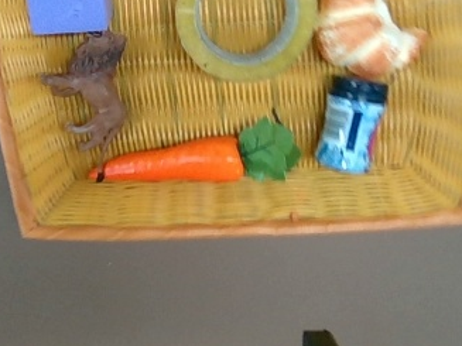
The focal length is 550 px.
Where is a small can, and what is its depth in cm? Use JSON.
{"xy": [356, 103], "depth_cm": 45.1}
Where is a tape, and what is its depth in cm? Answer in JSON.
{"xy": [228, 65], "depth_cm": 44.4}
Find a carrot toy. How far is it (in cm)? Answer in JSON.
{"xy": [263, 153], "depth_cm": 47.7}
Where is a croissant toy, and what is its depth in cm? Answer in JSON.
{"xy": [356, 34], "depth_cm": 43.3}
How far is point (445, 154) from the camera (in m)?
0.470
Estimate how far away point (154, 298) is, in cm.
55.1
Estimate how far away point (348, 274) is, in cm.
53.5
